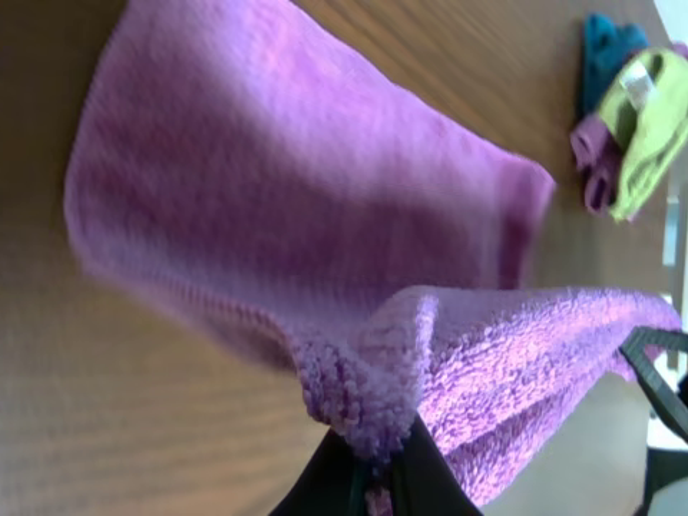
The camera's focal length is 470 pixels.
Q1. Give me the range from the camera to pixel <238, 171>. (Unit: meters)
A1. Close to 0.184 m.

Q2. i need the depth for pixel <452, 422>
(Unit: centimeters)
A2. 13.9 cm.

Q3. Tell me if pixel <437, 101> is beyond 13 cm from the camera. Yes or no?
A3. yes

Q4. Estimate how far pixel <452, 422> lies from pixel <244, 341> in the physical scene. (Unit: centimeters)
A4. approx 9.2 cm

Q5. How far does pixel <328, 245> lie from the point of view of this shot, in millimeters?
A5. Roughly 220 mm.

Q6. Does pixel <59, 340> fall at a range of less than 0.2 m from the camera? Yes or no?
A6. yes

